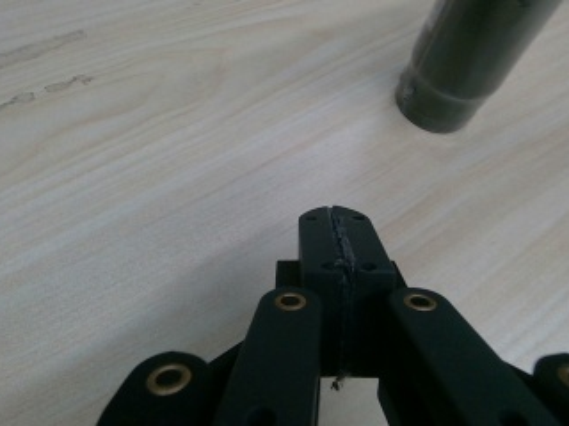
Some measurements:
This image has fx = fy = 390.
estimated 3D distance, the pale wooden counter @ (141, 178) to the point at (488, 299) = 13.7 centimeters.
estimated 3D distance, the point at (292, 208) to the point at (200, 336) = 5.6 centimeters.
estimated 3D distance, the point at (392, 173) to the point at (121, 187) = 10.6 centimeters.
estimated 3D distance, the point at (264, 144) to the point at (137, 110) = 5.3 centimeters.
